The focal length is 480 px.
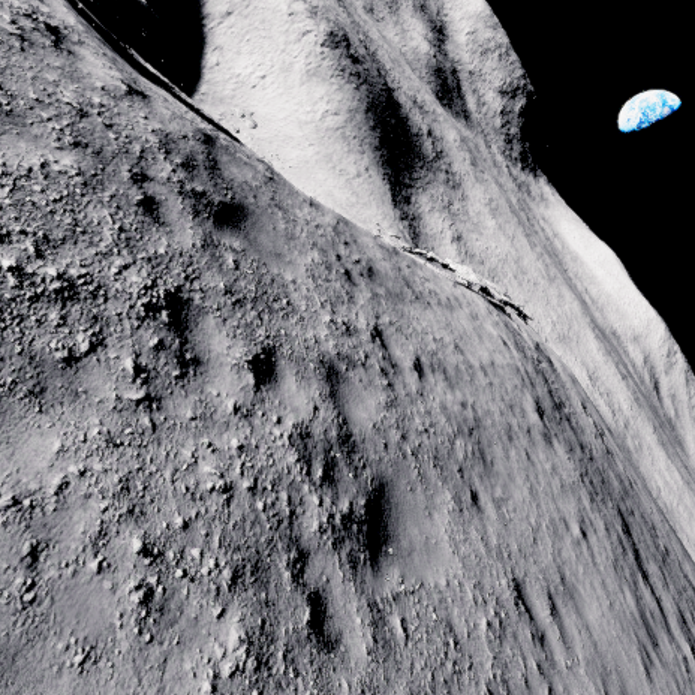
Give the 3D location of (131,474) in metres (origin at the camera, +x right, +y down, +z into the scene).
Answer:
(-1.41, 0.82, 3.00)

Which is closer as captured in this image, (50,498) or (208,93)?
(50,498)

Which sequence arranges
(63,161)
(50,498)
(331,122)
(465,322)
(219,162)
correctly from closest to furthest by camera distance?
(50,498), (63,161), (219,162), (465,322), (331,122)

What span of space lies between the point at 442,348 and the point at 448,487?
4114 millimetres

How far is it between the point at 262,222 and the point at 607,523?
473 inches

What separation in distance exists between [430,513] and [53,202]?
511 cm

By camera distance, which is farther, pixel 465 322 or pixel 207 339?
pixel 465 322

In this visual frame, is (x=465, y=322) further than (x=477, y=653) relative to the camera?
Yes

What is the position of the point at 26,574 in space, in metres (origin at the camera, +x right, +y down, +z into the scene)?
(-1.61, 1.13, 2.26)

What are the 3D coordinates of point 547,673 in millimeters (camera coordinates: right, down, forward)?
(2411, 3971, 5983)

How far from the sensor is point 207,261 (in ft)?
16.6

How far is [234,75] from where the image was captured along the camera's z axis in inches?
2513

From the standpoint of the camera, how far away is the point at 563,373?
78.2ft

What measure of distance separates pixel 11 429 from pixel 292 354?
3.11m

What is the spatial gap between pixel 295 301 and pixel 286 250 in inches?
44.3

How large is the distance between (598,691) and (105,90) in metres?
10.0

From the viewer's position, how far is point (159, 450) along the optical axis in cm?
328

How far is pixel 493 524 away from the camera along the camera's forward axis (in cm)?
717

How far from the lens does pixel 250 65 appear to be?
65578 mm

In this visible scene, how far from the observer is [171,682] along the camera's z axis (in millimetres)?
2531

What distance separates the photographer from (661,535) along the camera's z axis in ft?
62.9

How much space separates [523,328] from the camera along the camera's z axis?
2418 centimetres

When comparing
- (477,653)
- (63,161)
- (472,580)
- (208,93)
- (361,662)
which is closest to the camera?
(361,662)
